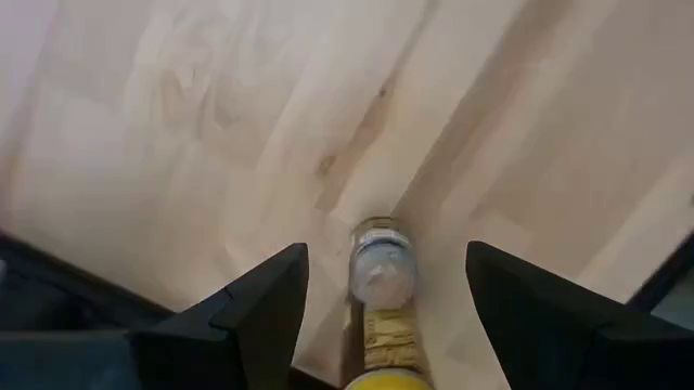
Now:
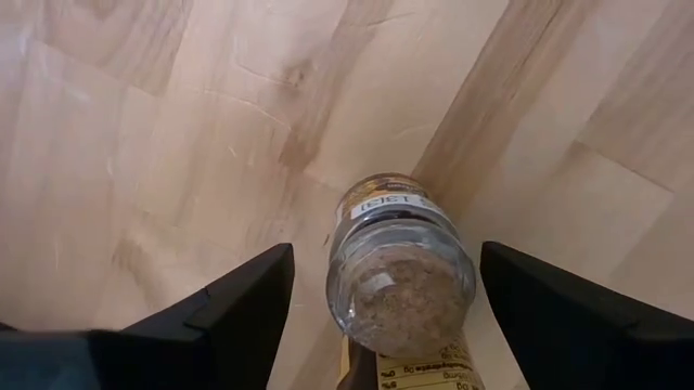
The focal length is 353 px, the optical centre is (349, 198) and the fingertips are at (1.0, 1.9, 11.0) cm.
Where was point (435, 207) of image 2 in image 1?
[404, 238]
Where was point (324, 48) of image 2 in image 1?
[343, 150]
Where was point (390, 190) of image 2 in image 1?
[381, 227]
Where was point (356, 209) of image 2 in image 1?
[359, 237]
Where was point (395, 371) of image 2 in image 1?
[374, 318]
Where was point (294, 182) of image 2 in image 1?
[324, 219]
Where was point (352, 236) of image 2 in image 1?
[361, 251]
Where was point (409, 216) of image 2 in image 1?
[390, 242]
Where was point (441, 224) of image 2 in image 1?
[406, 248]
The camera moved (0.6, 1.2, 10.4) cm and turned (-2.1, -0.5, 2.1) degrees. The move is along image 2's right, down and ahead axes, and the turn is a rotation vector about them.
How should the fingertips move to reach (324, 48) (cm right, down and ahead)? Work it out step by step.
Same point in image 1: (343, 150)
Lens distortion: small
Corrected for the turn = (343, 150) rotated by (2.1, 0.5, -2.1) degrees = (344, 137)
Shift in y = 137 - 48 = 89 px
Pixels from centre = 137 - 198 = -61 px
Depth = (focal length * move down - pixels from centre * move ahead) / shift = (353 * 1.2 - (-61) * 10.4) / 89 = (423.6 - (-634.4)) / 89 = 1058 / 89 = 11.9 cm
Right of the camera = (x - centre x) * depth / focal length = (324 - 349) * 11.9 / 353 = -0.8 cm
Down from the camera = (y - centre y) * depth / focal length = (48 - 198) * 11.9 / 353 = -5.1 cm
Offset = (right, down, depth) - fingertips = (-0.8, -5.1, 11.9) - (1.0, 1.9, 11.0) = (-1.8, -7.0, 0.9) cm
Between the fingers? no
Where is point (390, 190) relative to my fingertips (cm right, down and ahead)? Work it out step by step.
Same point in image 1: (381, 227)
Lens distortion: small
Corrected for the turn = (381, 227) rotated by (2.1, 0.5, -2.1) degrees = (385, 213)
Shift in y = 213 - 190 = 23 px
Pixels from centre = 213 - 198 = 15 px
Depth = (focal length * move down - pixels from centre * move ahead) / shift = (353 * 1.2 - 15 * 10.4) / 23 = (423.6 - 156) / 23 = 267.6 / 23 = 11.6 cm
Right of the camera = (x - centre x) * depth / focal length = (390 - 349) * 11.6 / 353 = 1.3 cm
Down from the camera = (y - centre y) * depth / focal length = (190 - 198) * 11.6 / 353 = -0.3 cm
Offset = (right, down, depth) - fingertips = (1.3, -0.3, 11.6) - (1.0, 1.9, 11.0) = (0.3, -2.2, 0.6) cm
Between the fingers? maybe
